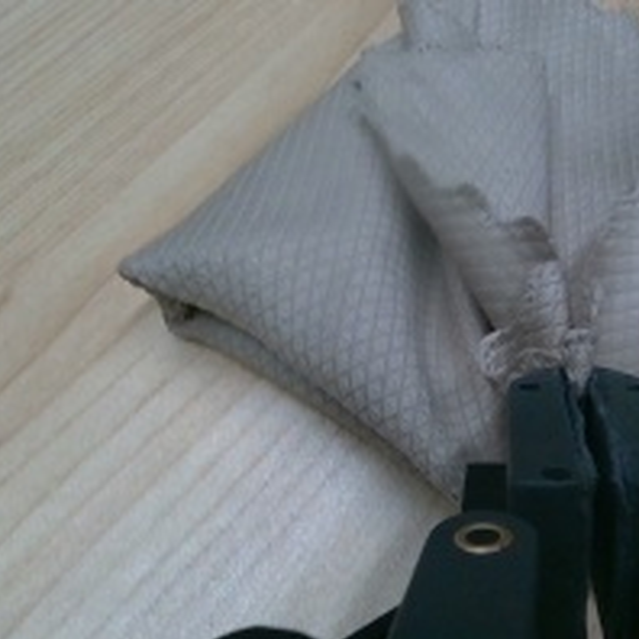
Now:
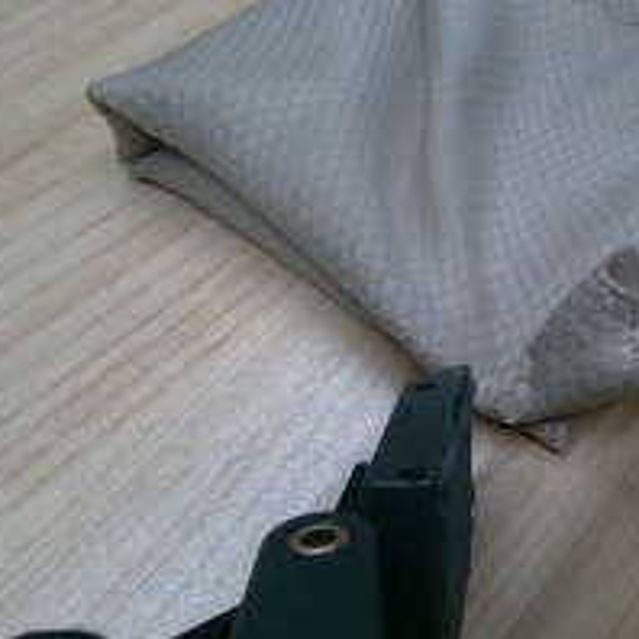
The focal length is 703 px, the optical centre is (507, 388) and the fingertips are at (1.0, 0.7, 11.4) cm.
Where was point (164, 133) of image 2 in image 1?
[199, 301]
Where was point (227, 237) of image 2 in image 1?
[281, 398]
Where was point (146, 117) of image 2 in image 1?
[179, 289]
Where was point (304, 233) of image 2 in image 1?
[346, 395]
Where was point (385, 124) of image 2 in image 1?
[415, 268]
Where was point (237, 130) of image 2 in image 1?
[268, 298]
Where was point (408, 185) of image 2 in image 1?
[440, 330]
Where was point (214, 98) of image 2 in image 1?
[241, 265]
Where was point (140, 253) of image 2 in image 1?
[200, 425]
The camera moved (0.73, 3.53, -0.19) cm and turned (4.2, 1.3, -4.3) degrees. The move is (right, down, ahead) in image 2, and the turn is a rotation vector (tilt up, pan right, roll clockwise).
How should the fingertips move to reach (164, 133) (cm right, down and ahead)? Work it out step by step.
Match in image 1: (199, 301)
Lens distortion: small
With the camera's turn undone = (199, 301) rotated by (-4.2, -1.3, 4.3) degrees = (188, 329)
Shift in y = 329 - 133 = 196 px
Pixels from centre = 329 - 388 = -59 px
Depth = (focal length * move down - pixels from centre * move ahead) / shift = (703 * 3.53 - (-59) * (-0.19)) / 196 = (2481.59 - 11.21) / 196 = 2470.38 / 196 = 12.6 cm
Right of the camera = (x - centre x) * depth / focal length = (164 - 507) * 12.6 / 703 = -6.1 cm
Down from the camera = (y - centre y) * depth / focal length = (133 - 388) * 12.6 / 703 = -4.6 cm
From the fingertips = (right, down, depth) - fingertips = (-6.1, -4.6, 12.6) - (1.0, 0.7, 11.4) = (-7.1, -5.3, 1.2) cm
Between the fingers? no
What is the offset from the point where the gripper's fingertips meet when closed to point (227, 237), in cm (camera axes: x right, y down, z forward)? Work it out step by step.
Match in image 1: (281, 398)
Lens distortion: small
With the camera's turn undone = (281, 398) rotated by (-4.2, -1.3, 4.3) degrees = (261, 432)
Shift in y = 432 - 237 = 195 px
Pixels from centre = 432 - 388 = 44 px
Depth = (focal length * move down - pixels from centre * move ahead) / shift = (703 * 3.53 - 44 * (-0.19)) / 195 = (2481.59 - (-8.36)) / 195 = 2489.95 / 195 = 12.8 cm
Right of the camera = (x - centre x) * depth / focal length = (227 - 507) * 12.8 / 703 = -5.1 cm
Down from the camera = (y - centre y) * depth / focal length = (237 - 388) * 12.8 / 703 = -2.7 cm
From the fingertips = (right, down, depth) - fingertips = (-5.1, -2.7, 12.8) - (1.0, 0.7, 11.4) = (-6.1, -3.4, 1.4) cm
Between the fingers? no
